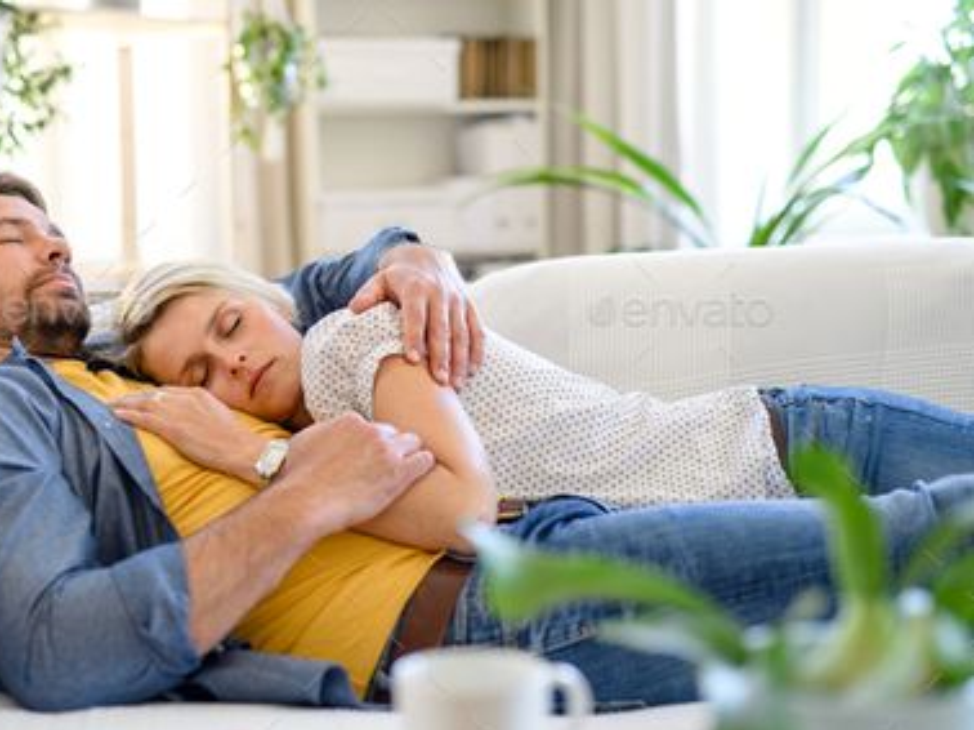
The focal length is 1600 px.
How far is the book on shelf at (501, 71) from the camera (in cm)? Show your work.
Edges: (458, 67), (536, 67)
Real span: about 20.3 cm
Apparent span = 536 - 458 = 78 px
Depth = focal length * real span / apparent span = 1600 * 20.3 / 78 = 416.4 cm
